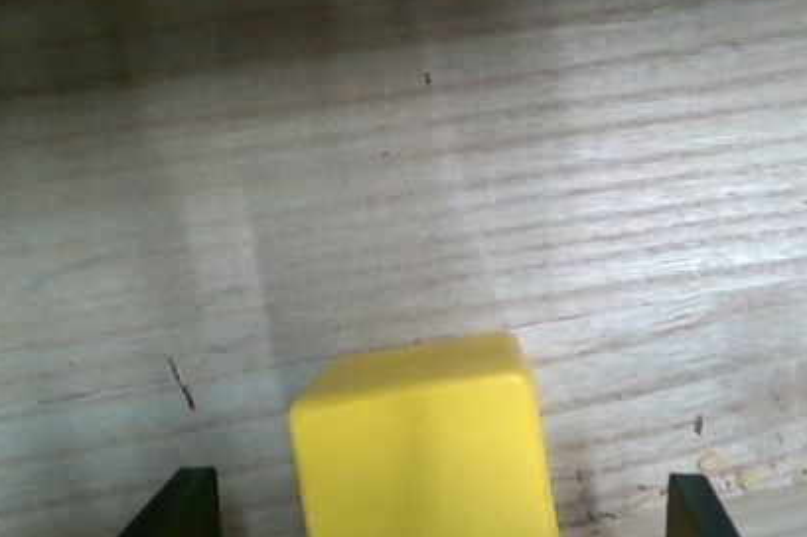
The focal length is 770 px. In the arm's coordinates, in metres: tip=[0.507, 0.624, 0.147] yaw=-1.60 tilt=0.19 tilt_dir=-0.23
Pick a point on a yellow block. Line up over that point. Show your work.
Yellow block: at (419, 439)
Going straight down, the gripper lands at: (449, 492)
Gap right in the image ≈ -0.006 m
Gap up in the image ≈ 0.014 m
Image right, in the arm's axes = (cos(yaw), sin(yaw)) = (cos(-1.60), sin(-1.60)) = (-0.029, -1.000)
Image up, in the arm's axes = (-sin(yaw), cos(yaw)) = (1.000, -0.029)
Move = gap right × image right + gap up × image up = -0.006 × (-0.029, -1.000) + 0.014 × (1.000, -0.029) = (0.014, 0.006) m
Goal = tip + move = (0.507, 0.624) + (0.014, 0.006) = (0.521, 0.630) m
Distance to move = √(0.014² + 0.006²) = 0.015 m
Lined up already (within 0.02 m)? 0.015 < 0.02, so yes
